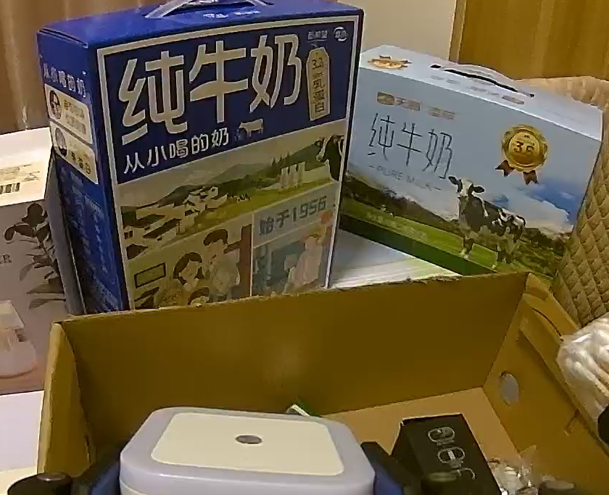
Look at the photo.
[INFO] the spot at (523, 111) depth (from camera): 47 cm.
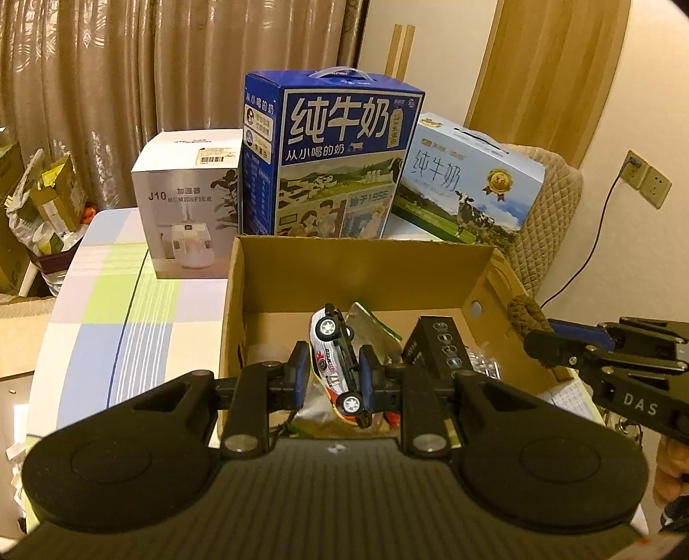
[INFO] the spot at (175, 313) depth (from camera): 39 cm.
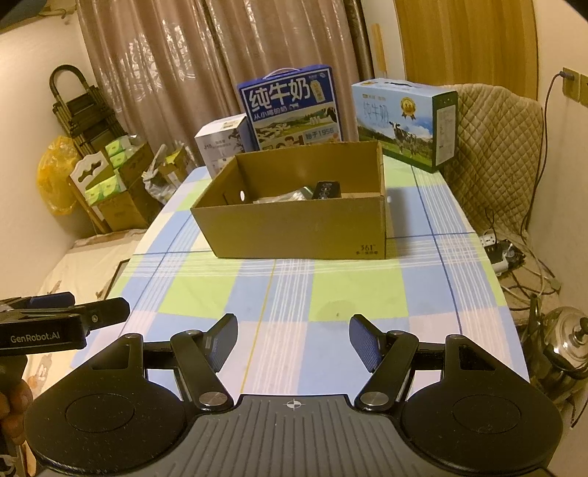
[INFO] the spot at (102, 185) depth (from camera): 111 cm.
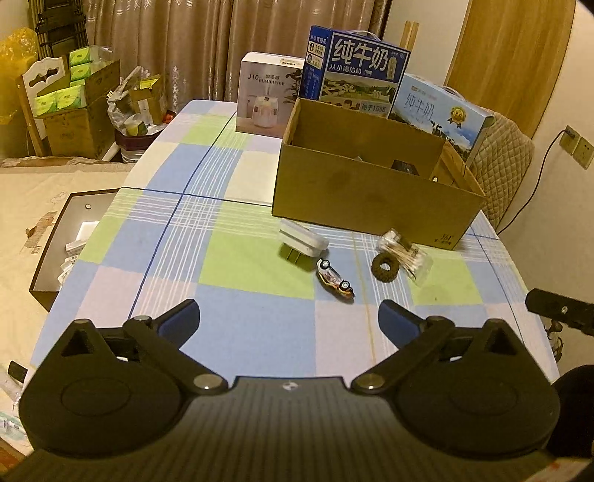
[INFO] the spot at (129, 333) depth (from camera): 8 cm.
